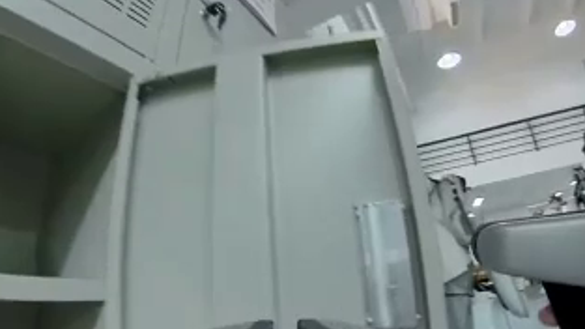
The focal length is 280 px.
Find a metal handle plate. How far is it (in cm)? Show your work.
Location: (385, 258)
Endpoints: (363, 270), (412, 264)
Span in pixels = sqrt((412 - 363)^2 + (270 - 264)^2) = 49 px
Real span: about 3.3 cm
Distance from the camera = focal length * real span / span in pixels = 280 * 3.3 / 49 = 18.9 cm
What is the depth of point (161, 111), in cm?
26.9
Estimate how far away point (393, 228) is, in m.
0.185
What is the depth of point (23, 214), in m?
0.427
